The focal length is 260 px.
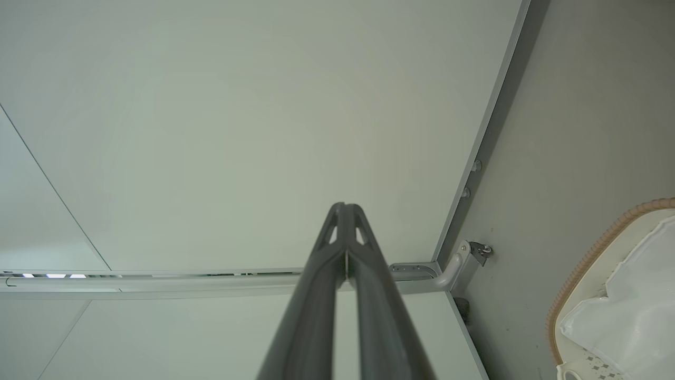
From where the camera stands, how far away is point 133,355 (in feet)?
1.96

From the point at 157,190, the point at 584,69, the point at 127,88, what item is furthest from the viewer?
the point at 157,190

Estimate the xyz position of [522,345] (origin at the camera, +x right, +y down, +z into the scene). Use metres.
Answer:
(0.423, 0.361, 0.573)

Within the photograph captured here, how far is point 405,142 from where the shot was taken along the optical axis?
637 millimetres

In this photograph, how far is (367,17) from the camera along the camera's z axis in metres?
0.49

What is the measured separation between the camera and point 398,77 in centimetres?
55.3

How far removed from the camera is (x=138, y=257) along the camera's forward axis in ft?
2.54

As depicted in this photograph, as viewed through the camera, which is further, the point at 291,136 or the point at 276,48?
the point at 291,136

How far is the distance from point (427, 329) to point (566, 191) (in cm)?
47.0

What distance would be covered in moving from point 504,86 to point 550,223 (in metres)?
0.35

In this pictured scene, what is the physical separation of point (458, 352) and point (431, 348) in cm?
7.0

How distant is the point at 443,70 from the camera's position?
547 mm

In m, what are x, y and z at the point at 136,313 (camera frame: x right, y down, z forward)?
(-0.554, 0.341, 0.683)

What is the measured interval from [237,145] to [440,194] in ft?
1.83

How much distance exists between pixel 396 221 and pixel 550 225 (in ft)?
1.22

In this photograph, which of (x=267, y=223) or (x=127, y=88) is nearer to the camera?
(x=127, y=88)

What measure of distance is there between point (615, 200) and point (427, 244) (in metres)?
0.50

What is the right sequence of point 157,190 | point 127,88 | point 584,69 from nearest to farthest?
point 584,69, point 127,88, point 157,190

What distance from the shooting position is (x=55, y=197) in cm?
62.8

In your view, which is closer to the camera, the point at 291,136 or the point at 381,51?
the point at 381,51

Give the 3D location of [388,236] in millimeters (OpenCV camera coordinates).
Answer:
(161, 151, 812)

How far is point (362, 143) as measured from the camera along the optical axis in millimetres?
633

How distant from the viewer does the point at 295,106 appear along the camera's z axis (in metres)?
0.57
